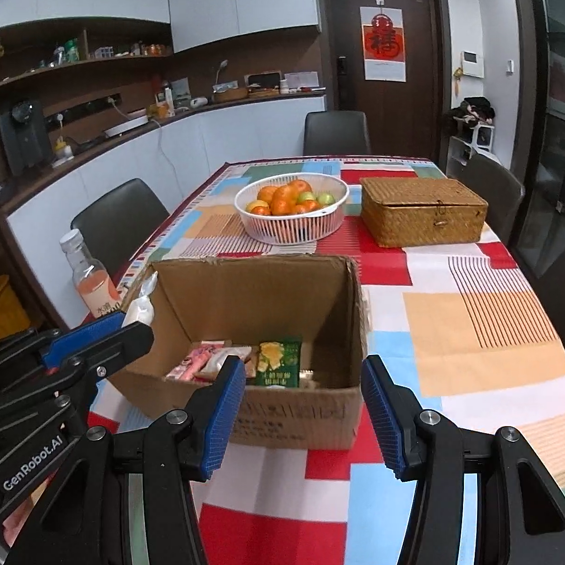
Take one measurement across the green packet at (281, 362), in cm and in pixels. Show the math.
Real size ≈ 4.6 cm
Edge pixels: (258, 361), (299, 363)
Size in pixels = √((299 - 258)² + (363 - 361)²) = 41 px
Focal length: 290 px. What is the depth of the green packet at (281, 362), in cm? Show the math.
Depth = focal length · real size / size in pixels = 290 · 4.6 / 41 = 32.5 cm
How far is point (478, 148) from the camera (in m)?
1.608
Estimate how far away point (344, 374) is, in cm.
33.2
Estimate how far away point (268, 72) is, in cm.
170.4
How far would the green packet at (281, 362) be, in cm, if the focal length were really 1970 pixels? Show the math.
Depth = focal length · real size / size in pixels = 1970 · 4.6 / 41 = 221.0 cm
